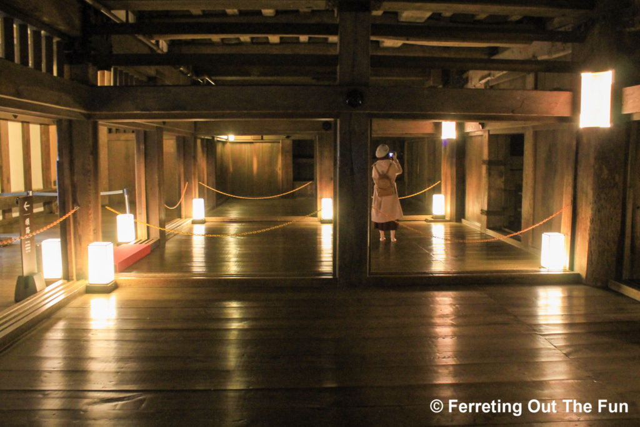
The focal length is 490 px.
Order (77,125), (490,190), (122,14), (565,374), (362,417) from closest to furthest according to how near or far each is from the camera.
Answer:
(362,417) < (565,374) < (77,125) < (122,14) < (490,190)

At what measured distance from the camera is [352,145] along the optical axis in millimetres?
6035

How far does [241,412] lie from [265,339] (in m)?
1.24

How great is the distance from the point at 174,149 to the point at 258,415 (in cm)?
1275

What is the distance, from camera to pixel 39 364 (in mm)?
3916

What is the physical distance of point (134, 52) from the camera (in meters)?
7.24

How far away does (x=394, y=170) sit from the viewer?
8.30 meters

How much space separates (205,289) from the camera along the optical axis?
20.0ft

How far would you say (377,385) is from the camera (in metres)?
3.55

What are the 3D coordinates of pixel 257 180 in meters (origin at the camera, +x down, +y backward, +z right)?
(-1.14, -17.38, -2.21)

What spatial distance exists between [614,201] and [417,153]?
9558mm

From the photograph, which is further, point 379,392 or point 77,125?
point 77,125

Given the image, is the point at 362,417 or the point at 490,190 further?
the point at 490,190

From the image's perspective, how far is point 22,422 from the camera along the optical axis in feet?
10.1

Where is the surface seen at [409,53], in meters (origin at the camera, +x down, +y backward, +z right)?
(-2.98, -9.20, 1.66)

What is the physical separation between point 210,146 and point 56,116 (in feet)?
26.8

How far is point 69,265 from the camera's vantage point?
236 inches

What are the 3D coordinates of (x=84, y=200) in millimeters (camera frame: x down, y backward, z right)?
(-160, -6020, -2868)

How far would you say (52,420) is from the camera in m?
3.10

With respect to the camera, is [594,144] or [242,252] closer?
[594,144]

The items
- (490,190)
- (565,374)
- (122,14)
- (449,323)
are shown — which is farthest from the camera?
(490,190)

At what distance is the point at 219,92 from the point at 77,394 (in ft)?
12.1

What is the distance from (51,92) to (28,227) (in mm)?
1545
